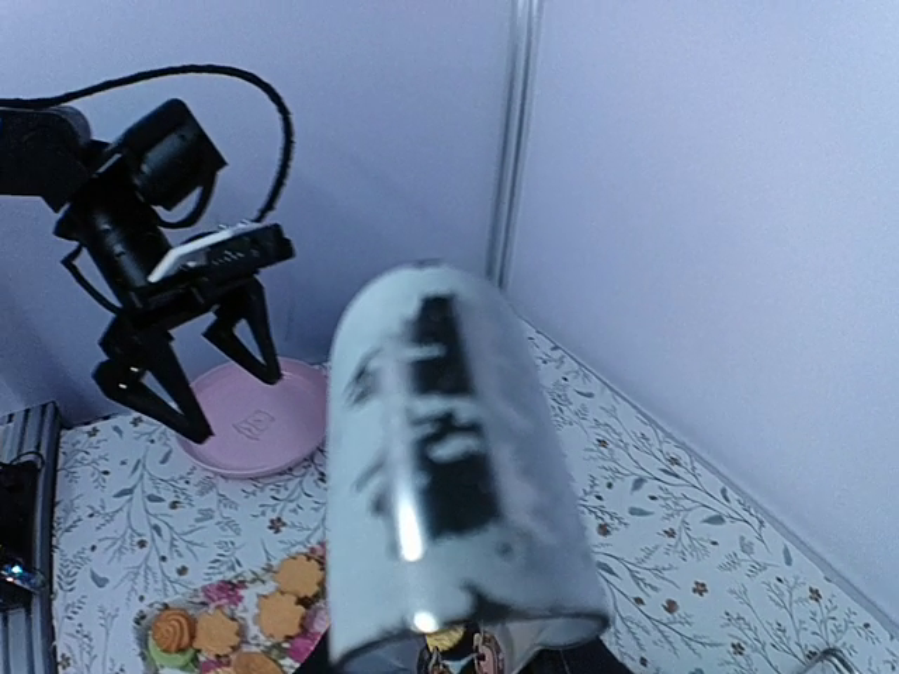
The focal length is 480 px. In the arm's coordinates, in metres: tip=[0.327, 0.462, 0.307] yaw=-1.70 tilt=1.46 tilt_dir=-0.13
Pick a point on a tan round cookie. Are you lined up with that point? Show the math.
Tan round cookie: at (301, 575)
Spot straight below the gripper: below the picture
Offset right in the picture: about -0.111 m
Offset up in the picture: about 0.148 m
Picture right, in the arm's axes = (cos(yaw), sin(yaw)) = (cos(-1.70), sin(-1.70)) = (-0.129, -0.992)
Picture up, in the arm's axes = (-sin(yaw), cos(yaw)) = (0.992, -0.129)
Move = offset right * picture right + offset up * picture up = -0.111 * (-0.129, -0.992) + 0.148 * (0.992, -0.129) = (0.161, 0.091) m
Target = tip + move = (0.327, 0.462) + (0.161, 0.091) = (0.488, 0.553) m
Length of the move = sqrt(0.161^2 + 0.091^2) = 0.185 m
Lined up (within 0.02 m)? 0.185 >= 0.02, so no
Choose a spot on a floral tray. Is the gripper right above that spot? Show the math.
Floral tray: at (235, 596)
Spot straight below the gripper: below the picture
Offset right in the picture: about -0.169 m
Offset up in the picture: about 0.123 m
Picture right, in the arm's axes = (cos(yaw), sin(yaw)) = (cos(-1.70), sin(-1.70)) = (-0.129, -0.992)
Picture up, in the arm's axes = (-sin(yaw), cos(yaw)) = (0.992, -0.129)
Move = offset right * picture right + offset up * picture up = -0.169 * (-0.129, -0.992) + 0.123 * (0.992, -0.129) = (0.144, 0.152) m
Target = tip + move = (0.327, 0.462) + (0.144, 0.152) = (0.471, 0.614) m
Length of the move = sqrt(0.144^2 + 0.152^2) = 0.209 m
Lined up (within 0.02 m)? 0.209 >= 0.02, so no
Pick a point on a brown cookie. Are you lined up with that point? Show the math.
Brown cookie: at (217, 639)
Spot straight below the gripper: below the picture
Offset right in the picture: about -0.169 m
Offset up in the picture: about 0.074 m
Picture right, in the arm's axes = (cos(yaw), sin(yaw)) = (cos(-1.70), sin(-1.70)) = (-0.129, -0.992)
Picture up, in the arm's axes = (-sin(yaw), cos(yaw)) = (0.992, -0.129)
Move = offset right * picture right + offset up * picture up = -0.169 * (-0.129, -0.992) + 0.074 * (0.992, -0.129) = (0.095, 0.158) m
Target = tip + move = (0.327, 0.462) + (0.095, 0.158) = (0.422, 0.620) m
Length of the move = sqrt(0.095^2 + 0.158^2) = 0.184 m
Lined up (within 0.02 m)? 0.184 >= 0.02, so no
